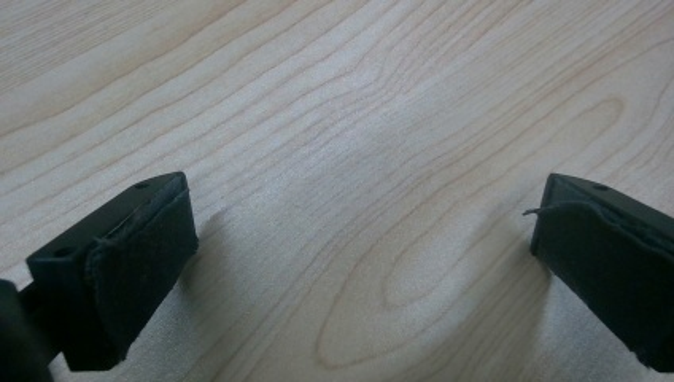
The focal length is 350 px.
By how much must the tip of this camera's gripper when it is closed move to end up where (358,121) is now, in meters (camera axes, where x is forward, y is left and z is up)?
(0.001, 0.003, 0.025)

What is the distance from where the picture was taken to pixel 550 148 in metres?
0.110

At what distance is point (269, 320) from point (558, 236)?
73 mm

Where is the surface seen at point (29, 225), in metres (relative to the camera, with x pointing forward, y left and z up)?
(0.098, 0.088, -0.010)

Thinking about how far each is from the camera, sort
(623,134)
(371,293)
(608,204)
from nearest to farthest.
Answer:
(608,204) < (371,293) < (623,134)

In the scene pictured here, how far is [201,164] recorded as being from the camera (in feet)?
0.349

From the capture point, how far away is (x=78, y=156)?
107 millimetres

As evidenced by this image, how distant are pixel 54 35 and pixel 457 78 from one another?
147 mm

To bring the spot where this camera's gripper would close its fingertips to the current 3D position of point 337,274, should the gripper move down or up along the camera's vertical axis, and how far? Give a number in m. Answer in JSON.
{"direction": "down", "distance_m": 0.021}

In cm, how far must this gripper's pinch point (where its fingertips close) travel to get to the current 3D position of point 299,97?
4.0

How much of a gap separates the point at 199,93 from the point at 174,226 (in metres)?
0.059

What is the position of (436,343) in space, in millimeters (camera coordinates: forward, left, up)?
(87, -25, -38)

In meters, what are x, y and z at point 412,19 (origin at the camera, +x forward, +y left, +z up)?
(0.130, -0.029, 0.065)

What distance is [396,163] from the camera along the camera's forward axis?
0.352ft

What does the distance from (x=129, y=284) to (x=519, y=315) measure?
3.59 inches

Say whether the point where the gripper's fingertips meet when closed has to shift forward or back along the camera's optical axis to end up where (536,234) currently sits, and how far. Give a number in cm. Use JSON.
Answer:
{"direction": "back", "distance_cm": 2.0}

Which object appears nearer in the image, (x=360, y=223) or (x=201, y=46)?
(x=360, y=223)

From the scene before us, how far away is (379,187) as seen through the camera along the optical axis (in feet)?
0.341

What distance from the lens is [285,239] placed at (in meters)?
0.098

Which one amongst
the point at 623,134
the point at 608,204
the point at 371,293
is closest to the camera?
the point at 608,204

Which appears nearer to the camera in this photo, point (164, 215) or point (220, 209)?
point (164, 215)

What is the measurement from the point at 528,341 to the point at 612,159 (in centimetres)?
6.5

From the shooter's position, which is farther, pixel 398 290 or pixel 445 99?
pixel 445 99

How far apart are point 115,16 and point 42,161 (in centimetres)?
6.2

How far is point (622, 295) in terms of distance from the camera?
0.063 m

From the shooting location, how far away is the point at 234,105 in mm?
115

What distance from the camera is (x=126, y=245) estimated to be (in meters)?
0.060
